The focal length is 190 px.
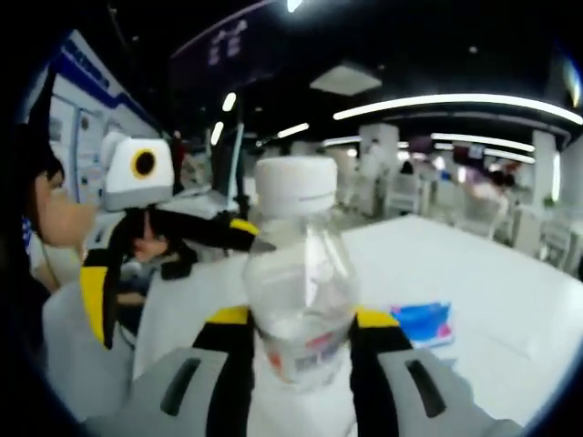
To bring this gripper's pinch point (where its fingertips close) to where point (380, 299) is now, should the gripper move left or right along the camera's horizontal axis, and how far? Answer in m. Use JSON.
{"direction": "right", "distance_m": 0.154}

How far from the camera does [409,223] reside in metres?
0.82

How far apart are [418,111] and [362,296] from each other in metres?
5.37

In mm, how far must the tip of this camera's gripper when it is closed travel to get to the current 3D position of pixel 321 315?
57

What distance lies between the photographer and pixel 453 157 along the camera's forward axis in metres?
2.31

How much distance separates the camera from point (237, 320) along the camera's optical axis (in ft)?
0.27

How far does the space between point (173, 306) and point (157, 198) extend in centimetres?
29.6

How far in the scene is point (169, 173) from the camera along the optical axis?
158 mm

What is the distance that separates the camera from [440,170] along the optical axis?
146.16 inches

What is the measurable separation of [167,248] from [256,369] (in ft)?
0.68

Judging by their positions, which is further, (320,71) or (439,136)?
(439,136)

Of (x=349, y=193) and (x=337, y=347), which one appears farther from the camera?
(x=349, y=193)

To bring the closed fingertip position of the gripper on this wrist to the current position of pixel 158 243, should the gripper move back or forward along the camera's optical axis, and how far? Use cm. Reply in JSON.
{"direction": "forward", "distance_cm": 2.7}

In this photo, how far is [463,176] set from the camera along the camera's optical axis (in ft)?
7.35

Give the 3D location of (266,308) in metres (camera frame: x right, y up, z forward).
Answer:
(-0.014, -0.036, 0.075)

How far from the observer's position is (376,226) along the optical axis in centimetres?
79.3

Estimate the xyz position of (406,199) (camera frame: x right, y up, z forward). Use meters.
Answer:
(1.556, 0.330, 2.525)

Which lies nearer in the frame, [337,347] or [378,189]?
[337,347]

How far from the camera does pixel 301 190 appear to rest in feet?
0.22

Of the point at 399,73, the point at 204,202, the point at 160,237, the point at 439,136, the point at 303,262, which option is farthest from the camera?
the point at 439,136

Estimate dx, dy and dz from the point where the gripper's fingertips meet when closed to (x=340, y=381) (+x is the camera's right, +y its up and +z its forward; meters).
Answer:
(0.042, -0.160, 0.065)

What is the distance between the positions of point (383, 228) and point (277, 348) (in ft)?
2.54

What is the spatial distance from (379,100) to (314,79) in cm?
166.0

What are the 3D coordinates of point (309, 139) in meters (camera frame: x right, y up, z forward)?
(0.244, 2.305, 5.055)

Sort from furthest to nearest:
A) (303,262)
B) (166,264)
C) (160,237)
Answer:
1. (166,264)
2. (160,237)
3. (303,262)

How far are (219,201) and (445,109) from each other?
5440mm

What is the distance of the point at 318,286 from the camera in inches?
2.85
